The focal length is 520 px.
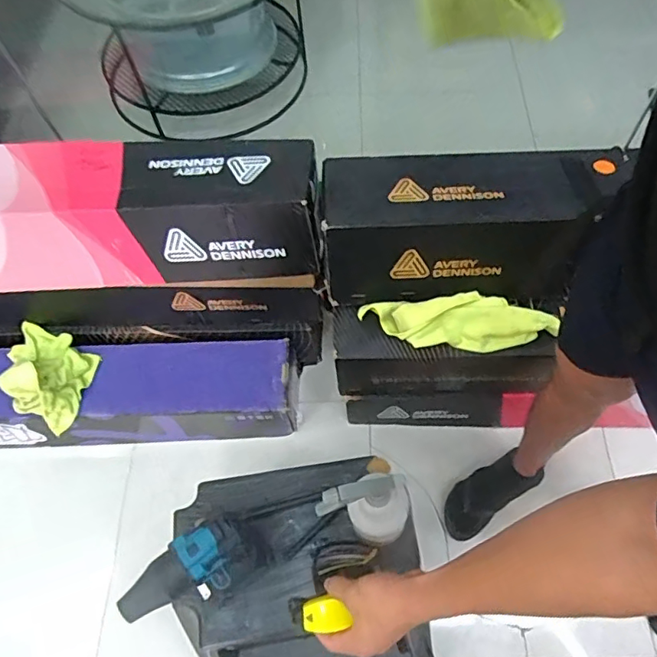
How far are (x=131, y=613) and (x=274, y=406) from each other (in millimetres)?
633

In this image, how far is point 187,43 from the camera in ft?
5.205

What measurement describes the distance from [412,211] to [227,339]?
58.0 cm

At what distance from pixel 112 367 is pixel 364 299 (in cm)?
64.7

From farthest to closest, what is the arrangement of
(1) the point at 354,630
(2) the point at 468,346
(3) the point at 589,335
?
(2) the point at 468,346, (3) the point at 589,335, (1) the point at 354,630

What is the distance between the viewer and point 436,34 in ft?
2.238

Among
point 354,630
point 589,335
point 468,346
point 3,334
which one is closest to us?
point 354,630

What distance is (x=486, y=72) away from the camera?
5.614ft

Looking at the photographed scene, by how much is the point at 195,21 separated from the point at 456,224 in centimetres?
111.8

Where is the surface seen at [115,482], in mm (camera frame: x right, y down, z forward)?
(-584, 431, 1492)

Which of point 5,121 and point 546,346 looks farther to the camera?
point 5,121

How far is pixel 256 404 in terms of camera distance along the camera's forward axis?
4.015 feet

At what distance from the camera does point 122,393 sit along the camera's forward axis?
4.077 feet

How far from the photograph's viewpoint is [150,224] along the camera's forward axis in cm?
97.2

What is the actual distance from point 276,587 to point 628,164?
993 millimetres

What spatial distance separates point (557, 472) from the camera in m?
1.236

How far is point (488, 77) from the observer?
172.5cm

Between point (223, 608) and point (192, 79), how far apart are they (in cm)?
157.2

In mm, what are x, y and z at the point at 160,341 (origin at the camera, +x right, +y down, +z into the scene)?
(-407, 33, 1322)

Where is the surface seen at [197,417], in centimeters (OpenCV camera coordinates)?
(-29.8, 21.0, 124.0)

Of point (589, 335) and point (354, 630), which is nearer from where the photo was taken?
point (354, 630)

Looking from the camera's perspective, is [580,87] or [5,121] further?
[580,87]

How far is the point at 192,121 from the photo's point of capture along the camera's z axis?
71.85 inches
